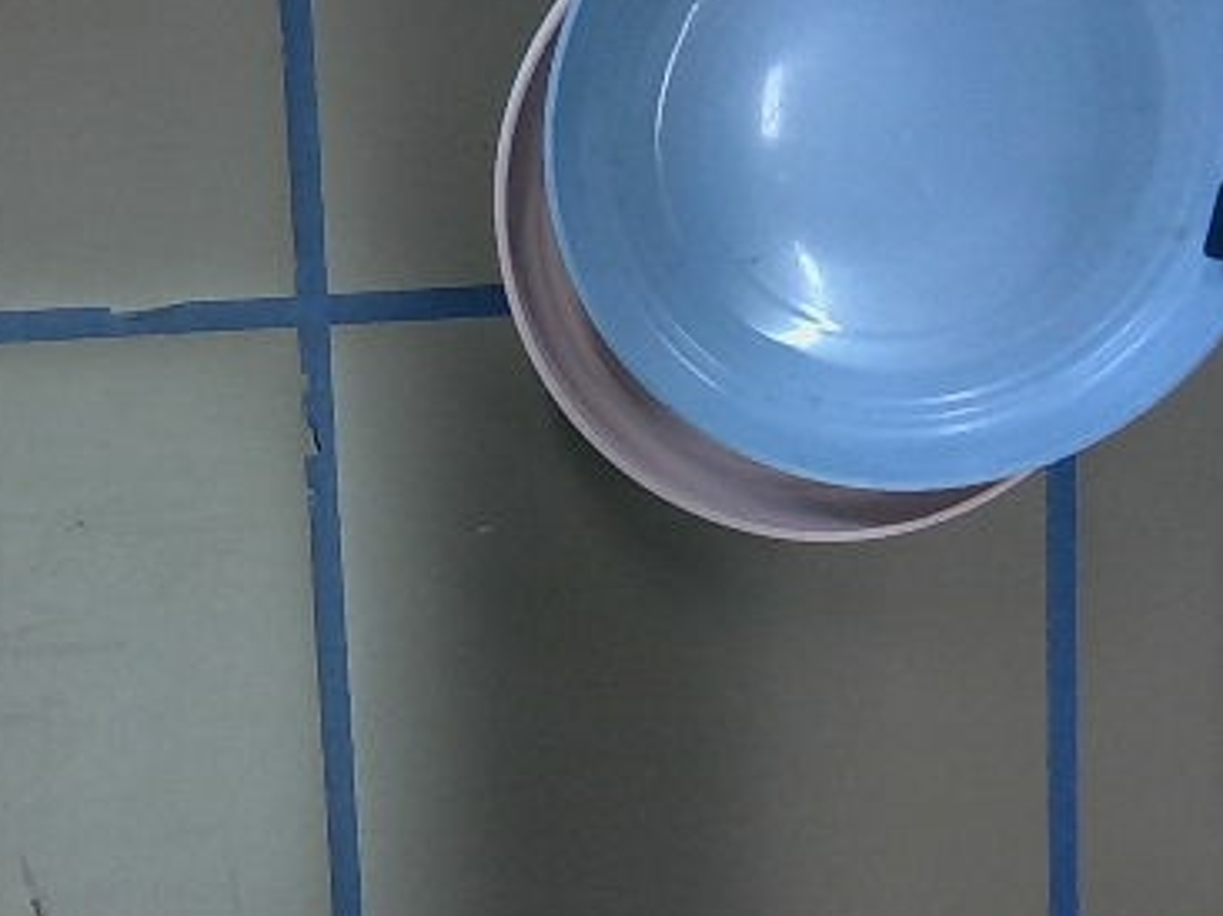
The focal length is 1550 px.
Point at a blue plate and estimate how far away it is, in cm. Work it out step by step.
Pixel: (927, 51)
Edge pixels: (567, 31), (1213, 187)
Apparent size = sqrt((1213 - 567)^2 + (187 - 31)^2) = 665 px
Actual size: about 17.6 cm
Distance from the camera = focal length * actual size / apparent size = 1550 * 17.6 / 665 = 41.0 cm
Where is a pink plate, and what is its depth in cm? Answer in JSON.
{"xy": [616, 412], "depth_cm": 48.2}
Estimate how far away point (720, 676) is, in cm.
51.2
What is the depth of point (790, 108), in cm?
43.1
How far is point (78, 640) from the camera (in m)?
0.507
